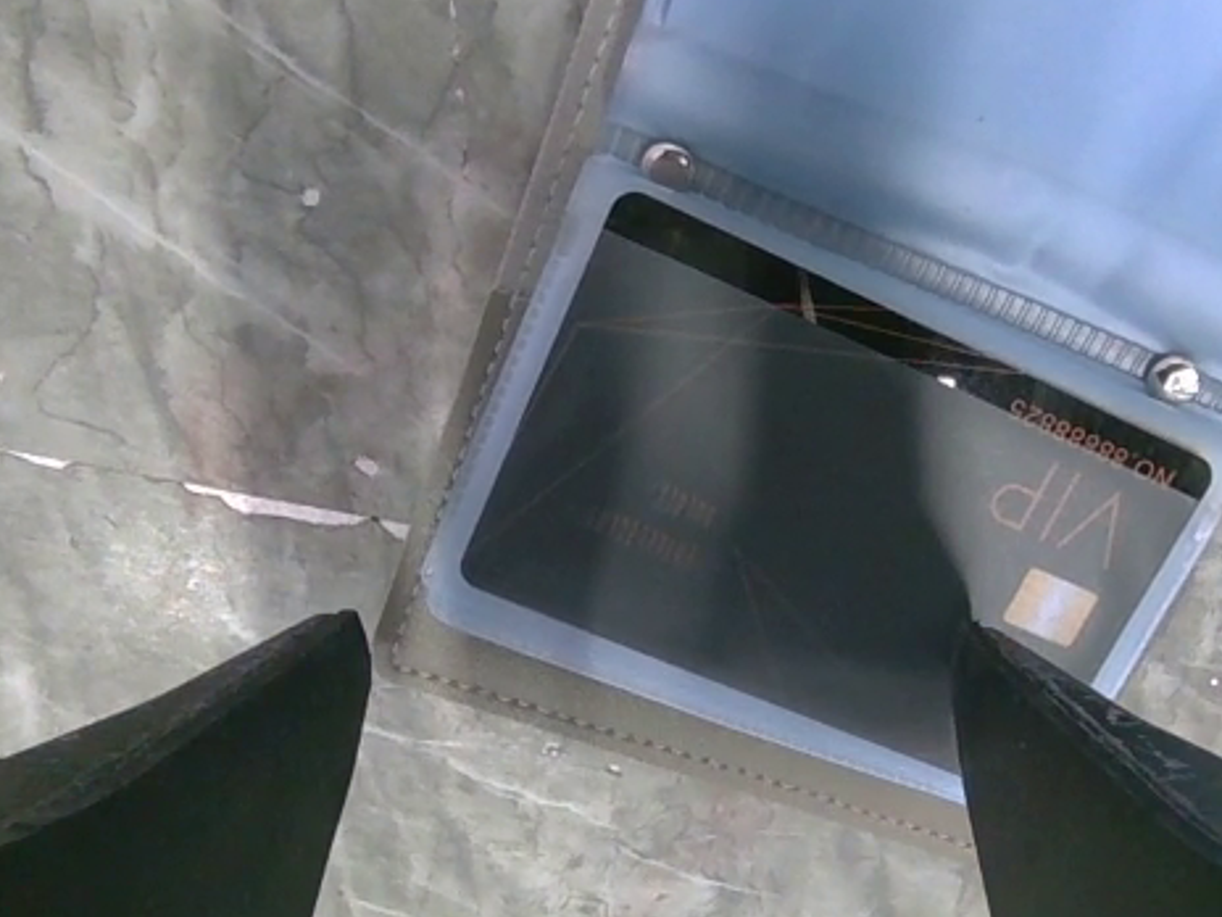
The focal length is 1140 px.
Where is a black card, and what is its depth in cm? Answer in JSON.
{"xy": [794, 486], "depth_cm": 14.5}
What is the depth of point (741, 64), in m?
0.129
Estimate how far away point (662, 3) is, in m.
0.126
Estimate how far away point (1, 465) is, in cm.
15.7
